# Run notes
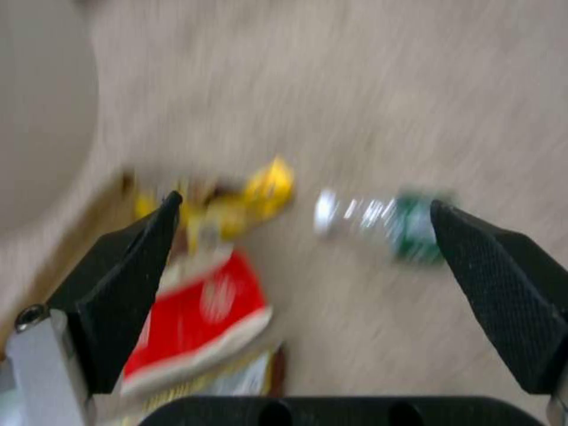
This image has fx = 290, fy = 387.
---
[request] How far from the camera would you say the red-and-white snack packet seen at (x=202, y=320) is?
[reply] 31.8 cm.
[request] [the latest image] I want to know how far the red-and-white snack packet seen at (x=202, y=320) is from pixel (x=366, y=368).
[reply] 17.6 cm.
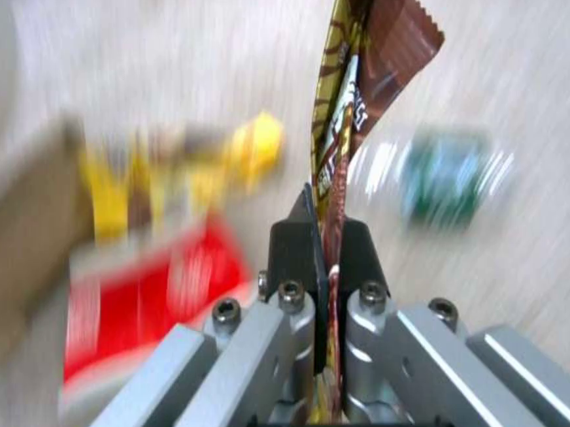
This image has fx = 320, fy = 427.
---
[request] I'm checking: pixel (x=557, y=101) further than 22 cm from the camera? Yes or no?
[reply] Yes.
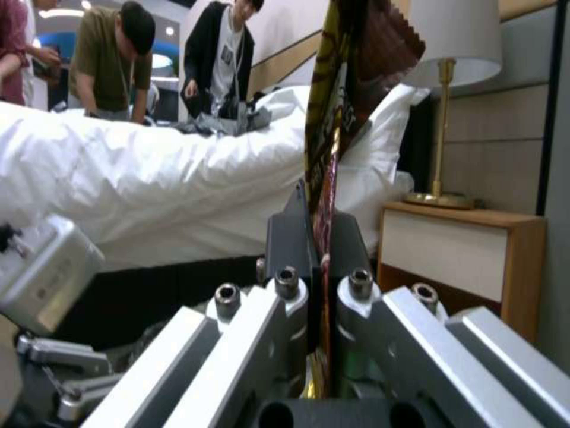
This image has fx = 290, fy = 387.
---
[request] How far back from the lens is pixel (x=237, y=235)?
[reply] 73.6 cm.
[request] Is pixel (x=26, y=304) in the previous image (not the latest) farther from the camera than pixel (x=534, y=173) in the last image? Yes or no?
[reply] No.
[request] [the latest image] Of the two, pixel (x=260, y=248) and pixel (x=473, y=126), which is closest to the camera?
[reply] Pixel (x=260, y=248).
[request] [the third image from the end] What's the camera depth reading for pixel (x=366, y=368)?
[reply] 24.5 cm.
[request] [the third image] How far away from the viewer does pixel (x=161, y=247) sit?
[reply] 63.2 cm.
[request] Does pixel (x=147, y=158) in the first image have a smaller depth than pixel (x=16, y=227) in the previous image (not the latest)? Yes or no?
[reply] No.
